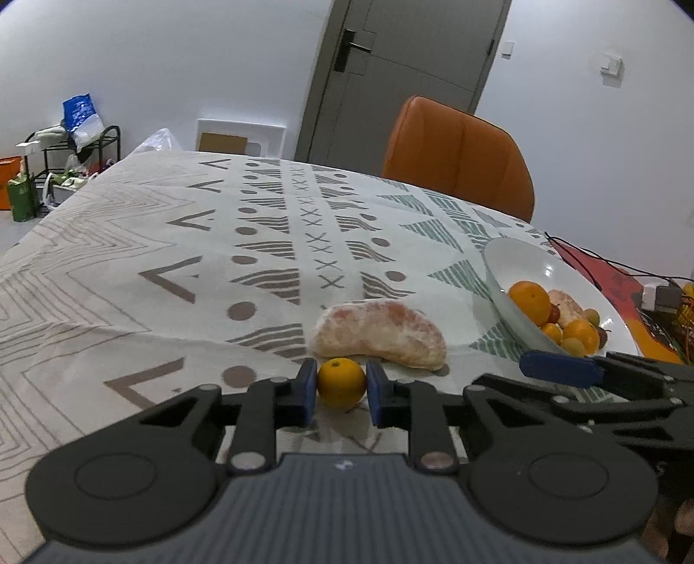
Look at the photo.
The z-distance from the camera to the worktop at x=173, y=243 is 0.224 meters.
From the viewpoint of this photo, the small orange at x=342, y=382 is 0.133 meters away.
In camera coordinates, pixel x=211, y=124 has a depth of 1.346 meters.
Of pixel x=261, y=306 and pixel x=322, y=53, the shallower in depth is pixel x=261, y=306.
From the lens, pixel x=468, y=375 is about 0.201 meters away.
